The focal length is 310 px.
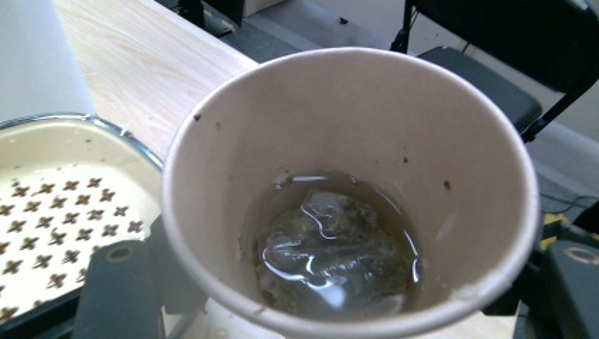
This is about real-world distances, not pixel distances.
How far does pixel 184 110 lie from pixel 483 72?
99.3 cm

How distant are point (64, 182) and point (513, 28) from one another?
0.783 meters

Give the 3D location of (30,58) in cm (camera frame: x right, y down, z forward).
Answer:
(-19.7, -8.1, 22.4)

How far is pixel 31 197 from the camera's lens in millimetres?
155

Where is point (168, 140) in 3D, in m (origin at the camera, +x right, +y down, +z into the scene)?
(-0.138, -0.030, 0.326)

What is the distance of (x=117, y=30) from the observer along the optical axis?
43.3cm

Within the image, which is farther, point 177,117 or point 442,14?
point 442,14

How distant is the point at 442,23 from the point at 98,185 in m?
0.820

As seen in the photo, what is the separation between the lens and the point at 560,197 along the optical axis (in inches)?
51.17

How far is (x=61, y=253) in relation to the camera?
0.465 feet

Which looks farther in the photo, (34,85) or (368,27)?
(368,27)

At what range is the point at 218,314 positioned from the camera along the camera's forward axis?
22.6 centimetres

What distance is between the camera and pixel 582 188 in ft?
4.428

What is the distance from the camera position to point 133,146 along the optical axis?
0.156 m

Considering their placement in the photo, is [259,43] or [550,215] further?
[259,43]

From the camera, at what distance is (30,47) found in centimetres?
22.2

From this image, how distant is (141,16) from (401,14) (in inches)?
47.60

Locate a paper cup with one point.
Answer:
(353, 191)
